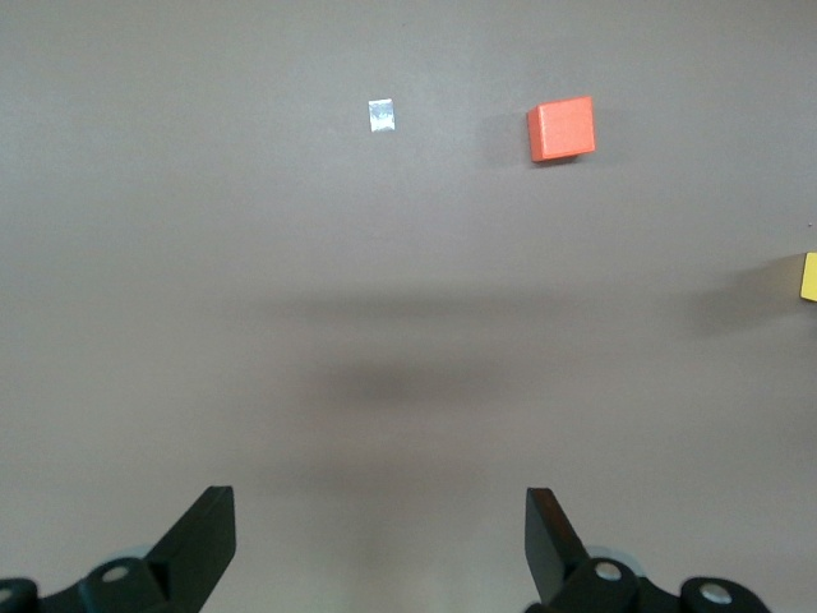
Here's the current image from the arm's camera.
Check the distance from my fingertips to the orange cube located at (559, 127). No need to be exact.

The fingertips are 0.41 m from the orange cube located at (559, 127).

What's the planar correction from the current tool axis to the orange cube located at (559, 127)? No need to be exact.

The in-plane displacement from the gripper axis to the orange cube located at (559, 127) amounts to 0.15 m to the right and 0.21 m up.

